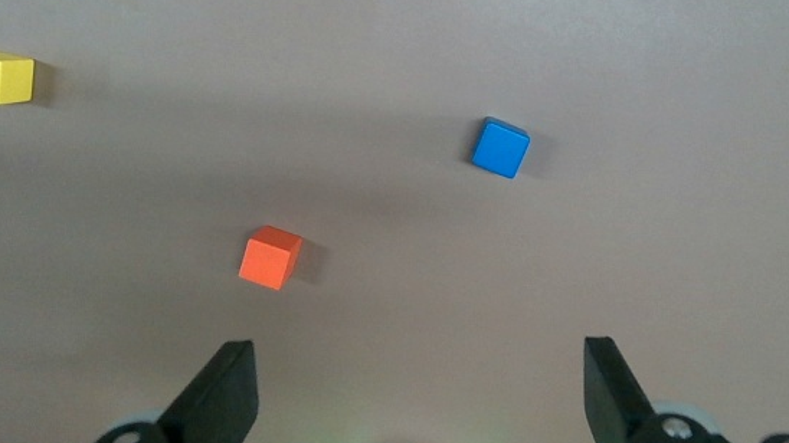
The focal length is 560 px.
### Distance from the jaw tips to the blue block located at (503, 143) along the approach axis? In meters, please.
~0.437 m

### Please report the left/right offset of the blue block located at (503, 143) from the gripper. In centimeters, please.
Right: 6.4 cm

